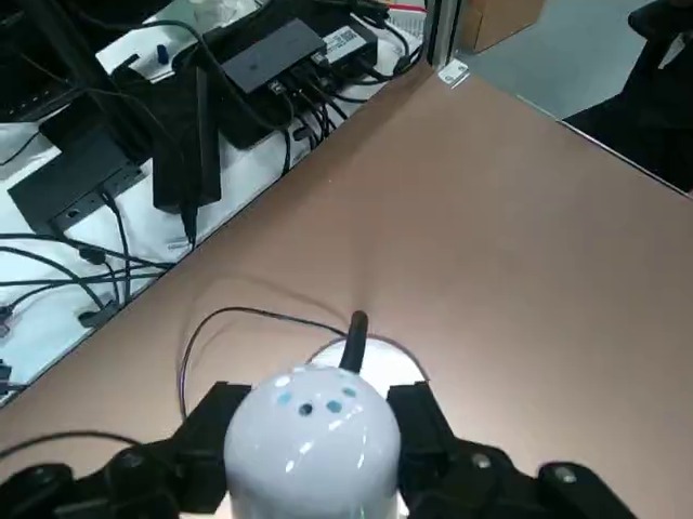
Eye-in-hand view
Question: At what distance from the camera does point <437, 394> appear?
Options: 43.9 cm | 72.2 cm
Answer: 43.9 cm

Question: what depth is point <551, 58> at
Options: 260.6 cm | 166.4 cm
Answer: 166.4 cm

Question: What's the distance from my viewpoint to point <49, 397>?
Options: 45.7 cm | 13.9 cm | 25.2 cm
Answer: 45.7 cm

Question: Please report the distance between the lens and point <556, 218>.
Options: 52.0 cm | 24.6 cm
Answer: 52.0 cm

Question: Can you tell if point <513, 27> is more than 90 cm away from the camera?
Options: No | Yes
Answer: Yes

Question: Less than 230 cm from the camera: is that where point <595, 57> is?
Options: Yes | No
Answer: Yes

